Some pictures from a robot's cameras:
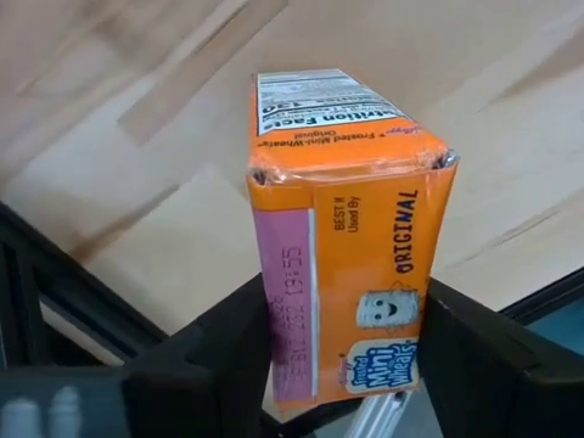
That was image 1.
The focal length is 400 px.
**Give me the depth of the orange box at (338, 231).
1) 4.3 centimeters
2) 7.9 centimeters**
2

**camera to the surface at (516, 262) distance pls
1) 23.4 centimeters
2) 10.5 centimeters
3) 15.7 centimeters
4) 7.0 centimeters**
1

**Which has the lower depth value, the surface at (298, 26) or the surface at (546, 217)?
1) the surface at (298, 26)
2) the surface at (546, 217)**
1

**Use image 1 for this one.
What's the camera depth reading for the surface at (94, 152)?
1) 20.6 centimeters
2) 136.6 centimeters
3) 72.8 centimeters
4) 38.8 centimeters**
1

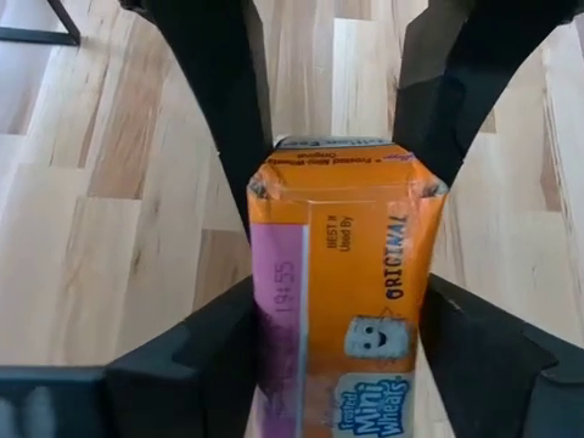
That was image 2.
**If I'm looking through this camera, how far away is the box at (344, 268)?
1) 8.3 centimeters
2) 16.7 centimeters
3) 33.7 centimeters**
1

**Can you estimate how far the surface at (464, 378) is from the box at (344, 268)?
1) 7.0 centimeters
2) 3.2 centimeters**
2

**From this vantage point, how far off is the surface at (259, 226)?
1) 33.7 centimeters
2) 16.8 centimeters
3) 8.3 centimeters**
3

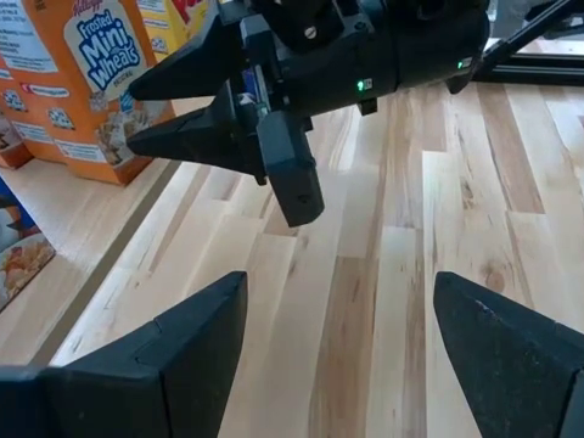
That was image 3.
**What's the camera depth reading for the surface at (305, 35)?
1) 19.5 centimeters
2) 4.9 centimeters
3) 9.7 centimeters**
1

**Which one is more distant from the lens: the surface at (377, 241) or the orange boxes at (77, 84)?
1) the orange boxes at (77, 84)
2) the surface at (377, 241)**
2

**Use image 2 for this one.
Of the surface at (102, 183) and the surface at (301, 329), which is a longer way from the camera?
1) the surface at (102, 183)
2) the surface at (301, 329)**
1

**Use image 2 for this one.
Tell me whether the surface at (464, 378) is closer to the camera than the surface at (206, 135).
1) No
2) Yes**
2

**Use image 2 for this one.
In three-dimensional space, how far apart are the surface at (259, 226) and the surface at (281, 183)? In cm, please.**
1.0 centimeters.

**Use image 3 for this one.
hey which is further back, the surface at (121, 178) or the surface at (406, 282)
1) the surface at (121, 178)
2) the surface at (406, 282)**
2

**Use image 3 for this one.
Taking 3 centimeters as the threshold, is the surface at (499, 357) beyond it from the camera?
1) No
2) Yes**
2

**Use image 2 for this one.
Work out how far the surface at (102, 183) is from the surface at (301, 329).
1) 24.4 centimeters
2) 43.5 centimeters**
1

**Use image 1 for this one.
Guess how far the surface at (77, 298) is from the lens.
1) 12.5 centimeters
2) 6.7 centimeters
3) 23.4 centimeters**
3

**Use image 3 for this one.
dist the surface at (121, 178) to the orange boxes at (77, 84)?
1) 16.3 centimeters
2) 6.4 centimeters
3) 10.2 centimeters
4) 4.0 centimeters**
2

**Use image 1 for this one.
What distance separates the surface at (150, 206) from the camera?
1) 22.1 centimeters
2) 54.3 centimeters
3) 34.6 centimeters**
1

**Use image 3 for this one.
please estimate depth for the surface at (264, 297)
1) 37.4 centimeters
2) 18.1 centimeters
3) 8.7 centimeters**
1

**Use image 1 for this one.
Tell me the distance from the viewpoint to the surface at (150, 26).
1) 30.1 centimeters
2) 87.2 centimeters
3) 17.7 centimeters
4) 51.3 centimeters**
3

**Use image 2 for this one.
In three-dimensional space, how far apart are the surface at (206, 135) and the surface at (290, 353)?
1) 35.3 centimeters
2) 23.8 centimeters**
2

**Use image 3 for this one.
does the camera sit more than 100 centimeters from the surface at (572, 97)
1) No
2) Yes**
1

